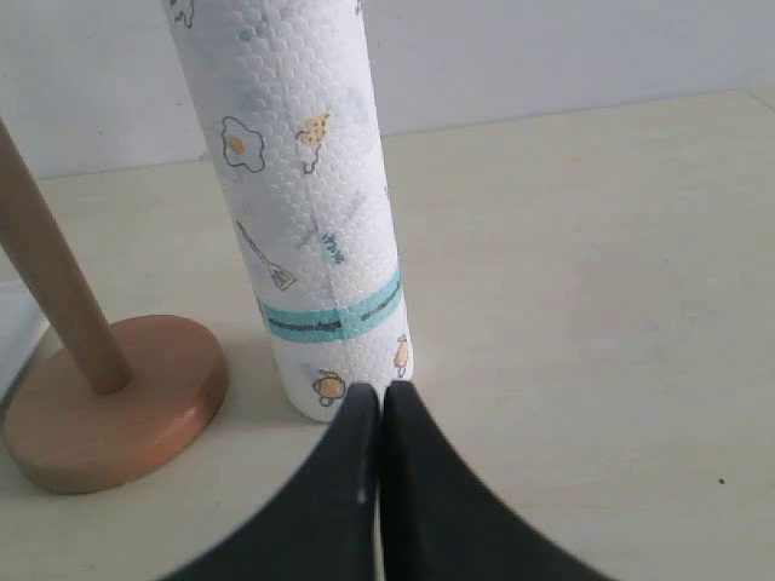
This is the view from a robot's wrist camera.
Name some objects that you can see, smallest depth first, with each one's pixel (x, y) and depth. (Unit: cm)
- white paper towel roll: [282, 90]; 24.0 cm
- wooden paper towel holder: [119, 401]; 35.6 cm

